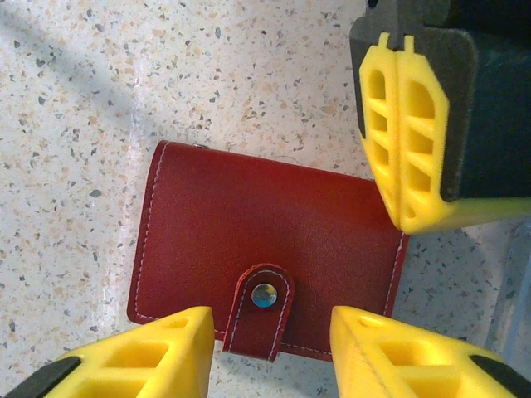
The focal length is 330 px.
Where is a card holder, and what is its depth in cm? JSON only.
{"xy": [249, 224], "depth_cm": 12.4}
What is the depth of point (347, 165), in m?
0.143
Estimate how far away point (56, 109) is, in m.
0.144
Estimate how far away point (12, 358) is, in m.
0.149
